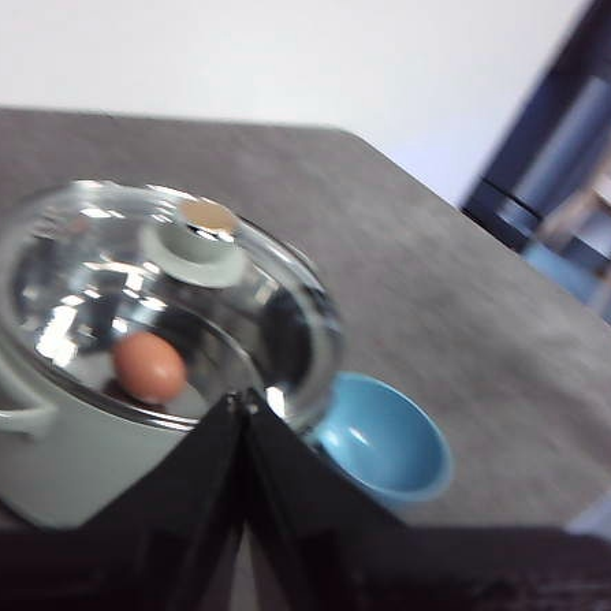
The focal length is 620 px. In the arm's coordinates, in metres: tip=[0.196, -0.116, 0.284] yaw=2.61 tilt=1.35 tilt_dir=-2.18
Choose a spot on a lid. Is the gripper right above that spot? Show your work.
Lid: at (92, 263)
Spot straight below the gripper: below the picture
Error right in the picture ≈ -0.056 m
Error up in the picture ≈ 0.293 m
Picture right, in the arm's axes = (cos(yaw), sin(yaw)) = (cos(2.61), sin(2.61)) = (-0.862, 0.507)
Picture up, in the arm's axes = (-sin(yaw), cos(yaw)) = (-0.507, -0.862)
Move = error right × picture right + error up × picture up = -0.056 × (-0.862, 0.507) + 0.293 × (-0.507, -0.862) = (-0.100, -0.281) m
Goal = tip + move = (0.196, -0.116) + (-0.100, -0.281) = (0.096, -0.397) m
Distance to move = √((-0.100)² + (-0.281)²) = 0.298 m
Lined up (within 0.02 m)? 0.298 ≥ 0.02, so no
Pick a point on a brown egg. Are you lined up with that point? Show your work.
Brown egg: at (151, 368)
Spot straight below the gripper: below the picture
Error right in the picture ≈ 0.002 m
Error up in the picture ≈ 0.214 m
Picture right, in the arm's axes = (cos(yaw), sin(yaw)) = (cos(2.61), sin(2.61)) = (-0.862, 0.507)
Picture up, in the arm's axes = (-sin(yaw), cos(yaw)) = (-0.507, -0.862)
Move = error right × picture right + error up × picture up = 0.002 × (-0.862, 0.507) + 0.214 × (-0.507, -0.862) = (-0.110, -0.183) m
Goal = tip + move = (0.196, -0.116) + (-0.110, -0.183) = (0.086, -0.299) m
Distance to move = √((-0.110)² + (-0.183)²) = 0.214 m
Lined up (within 0.02 m)? 0.214 ≥ 0.02, so no
